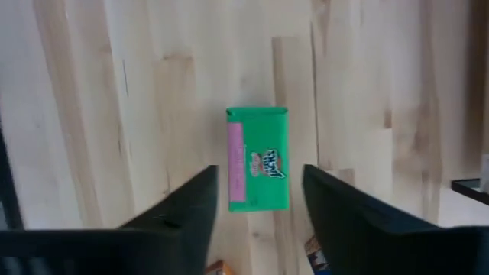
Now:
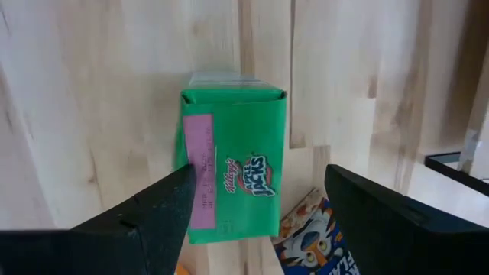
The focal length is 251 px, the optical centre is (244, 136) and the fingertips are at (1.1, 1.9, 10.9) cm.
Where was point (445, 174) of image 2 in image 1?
[472, 197]
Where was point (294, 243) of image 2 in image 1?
[321, 254]
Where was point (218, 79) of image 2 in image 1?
[254, 106]
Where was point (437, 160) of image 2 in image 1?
[462, 184]
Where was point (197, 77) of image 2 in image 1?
[240, 106]
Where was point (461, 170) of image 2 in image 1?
[483, 192]
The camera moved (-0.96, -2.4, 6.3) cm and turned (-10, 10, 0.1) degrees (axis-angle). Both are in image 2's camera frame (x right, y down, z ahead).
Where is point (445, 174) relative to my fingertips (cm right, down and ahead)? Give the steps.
In image 1: (472, 197)
Lens distortion: small
Without the rotation = (472, 197) rotated by (10, -10, -0.1) degrees = (398, 147)
Disparity in x = 398 - 445 = -47 px
Pixels from centre = 398 - 244 = 154 px
Depth = (focal length · move right - pixels from centre · move ahead) / disparity = (251 · (-0.96) - 154 · 6.3) / (-47) = (-240.96 - 970.2) / (-47) = -1211.16 / (-47) = 25.8 cm
Right of the camera ≈ 21.1 cm
Down from the camera ≈ 4.0 cm
From the fingertips = (right, down, depth) - fingertips = (21.1, 4.0, 25.8) - (1.1, 1.9, 10.9) = (20.0, 2.1, 14.9) cm
Between the fingers? no
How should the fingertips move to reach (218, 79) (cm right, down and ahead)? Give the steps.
In image 1: (254, 106)
Lens distortion: too large to triangulate
Depth ≈ 19.9 cm
Right of the camera = (x - centre x) · depth / focal length = (218 - 244) · 19.9 / 251 = -2.1 cm
Down from the camera = (y - centre y) · depth / focal length = (79 - 136) · 19.9 / 251 = -4.5 cm
From the fingertips = (right, down, depth) - fingertips = (-2.1, -4.5, 19.9) - (1.1, 1.9, 10.9) = (-3.2, -6.4, 9.0) cm
Between the fingers? no
